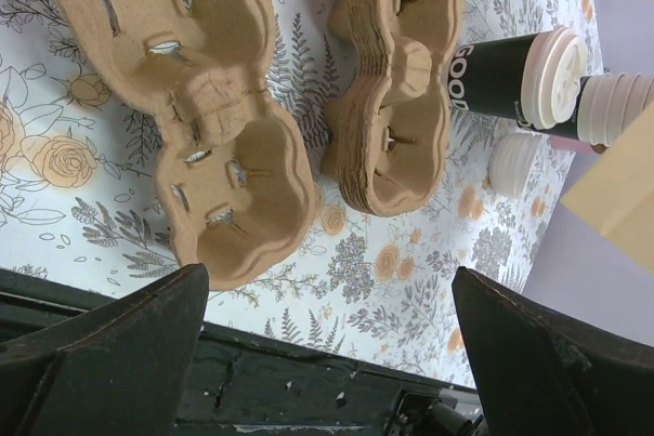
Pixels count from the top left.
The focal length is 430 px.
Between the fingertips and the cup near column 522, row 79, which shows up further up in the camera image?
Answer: The cup near column 522, row 79.
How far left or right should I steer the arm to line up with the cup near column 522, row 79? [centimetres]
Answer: 16.7 centimetres right.
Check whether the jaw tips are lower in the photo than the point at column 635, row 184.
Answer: Yes.
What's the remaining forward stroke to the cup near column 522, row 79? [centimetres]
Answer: About 26.1 centimetres.
